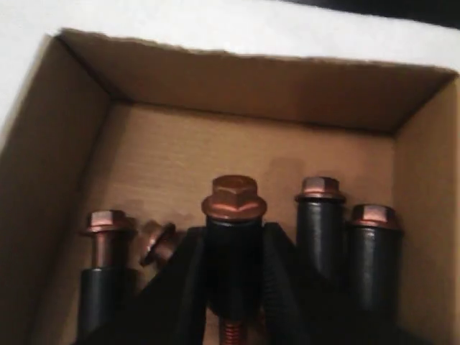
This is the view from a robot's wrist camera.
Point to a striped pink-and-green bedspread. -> not in view
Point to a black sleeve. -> x=234, y=265
